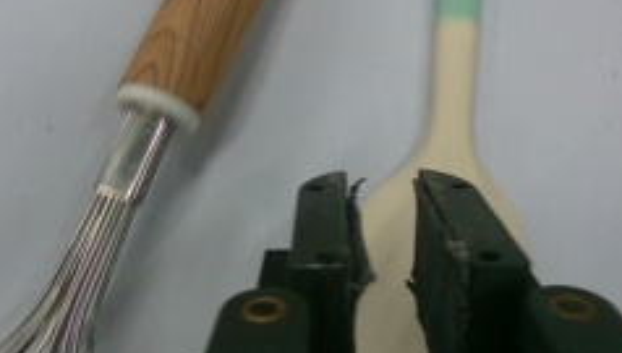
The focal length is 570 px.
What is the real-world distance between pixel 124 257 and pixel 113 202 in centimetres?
1.4

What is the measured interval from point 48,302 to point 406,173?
9.0 centimetres

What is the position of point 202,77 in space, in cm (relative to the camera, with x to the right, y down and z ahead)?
(-2.6, -2.4, 13.8)

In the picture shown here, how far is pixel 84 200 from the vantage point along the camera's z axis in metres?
0.143

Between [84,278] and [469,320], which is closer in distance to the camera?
[469,320]

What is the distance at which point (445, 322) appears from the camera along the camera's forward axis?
81 mm

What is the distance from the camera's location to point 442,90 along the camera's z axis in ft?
0.482

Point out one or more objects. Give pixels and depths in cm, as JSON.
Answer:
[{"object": "spatula", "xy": [445, 132], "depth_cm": 14.4}, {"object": "whisk", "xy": [173, 32], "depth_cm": 13.7}]

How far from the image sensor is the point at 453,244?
78 mm

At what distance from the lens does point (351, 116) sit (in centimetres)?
14.7

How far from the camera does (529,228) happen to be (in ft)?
0.443

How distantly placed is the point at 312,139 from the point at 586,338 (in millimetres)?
93

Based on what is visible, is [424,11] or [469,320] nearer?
[469,320]

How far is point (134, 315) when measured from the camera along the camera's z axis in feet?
0.438

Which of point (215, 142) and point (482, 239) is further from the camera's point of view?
point (215, 142)

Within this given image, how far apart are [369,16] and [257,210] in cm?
6.2

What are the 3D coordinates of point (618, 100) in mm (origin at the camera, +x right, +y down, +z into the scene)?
(81, -20, 145)

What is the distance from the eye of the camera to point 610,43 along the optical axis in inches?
5.90
